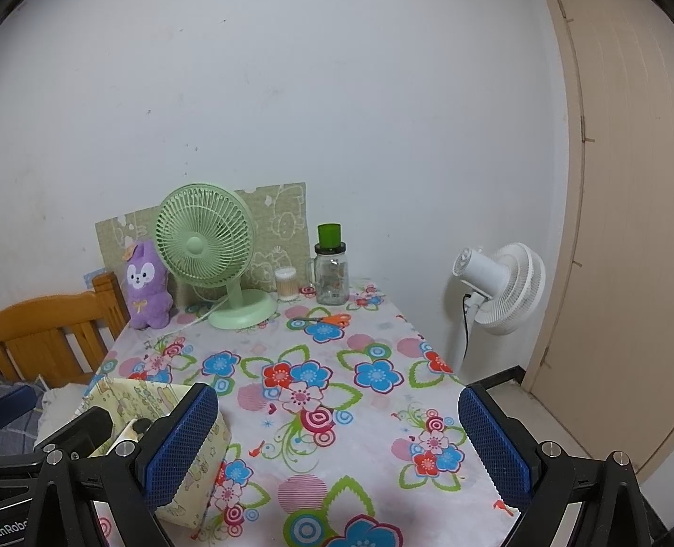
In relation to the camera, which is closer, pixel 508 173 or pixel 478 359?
pixel 508 173

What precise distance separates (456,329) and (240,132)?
0.963 metres

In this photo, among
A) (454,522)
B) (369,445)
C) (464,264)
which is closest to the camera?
(454,522)

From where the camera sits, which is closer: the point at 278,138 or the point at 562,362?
the point at 278,138

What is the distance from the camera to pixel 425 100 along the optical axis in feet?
2.292

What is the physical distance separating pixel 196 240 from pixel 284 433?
36.1 centimetres

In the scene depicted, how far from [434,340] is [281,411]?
2.507ft

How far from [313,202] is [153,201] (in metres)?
0.422

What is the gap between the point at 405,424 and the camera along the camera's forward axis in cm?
35.1

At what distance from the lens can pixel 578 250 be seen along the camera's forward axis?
88.0 centimetres

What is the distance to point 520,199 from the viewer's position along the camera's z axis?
34.92 inches

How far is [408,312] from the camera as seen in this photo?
0.929 m

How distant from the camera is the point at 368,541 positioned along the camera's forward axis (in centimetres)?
19.9

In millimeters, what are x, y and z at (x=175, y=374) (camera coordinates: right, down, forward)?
(-301, 181, 457)

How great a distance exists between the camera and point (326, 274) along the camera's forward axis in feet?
2.184

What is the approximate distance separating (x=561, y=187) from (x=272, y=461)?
52.81 inches

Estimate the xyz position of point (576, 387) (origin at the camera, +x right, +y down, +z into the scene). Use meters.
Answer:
(1.073, 0.471, 0.888)

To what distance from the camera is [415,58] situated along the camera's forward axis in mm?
644

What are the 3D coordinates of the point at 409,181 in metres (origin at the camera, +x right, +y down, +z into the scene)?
(0.202, -0.264, 0.777)

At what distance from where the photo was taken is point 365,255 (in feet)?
2.706

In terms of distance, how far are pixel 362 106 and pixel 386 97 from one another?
0.076m

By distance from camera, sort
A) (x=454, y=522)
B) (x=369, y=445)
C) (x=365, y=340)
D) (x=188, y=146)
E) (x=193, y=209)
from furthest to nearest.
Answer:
1. (x=188, y=146)
2. (x=365, y=340)
3. (x=193, y=209)
4. (x=369, y=445)
5. (x=454, y=522)

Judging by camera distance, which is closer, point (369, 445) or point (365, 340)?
point (369, 445)
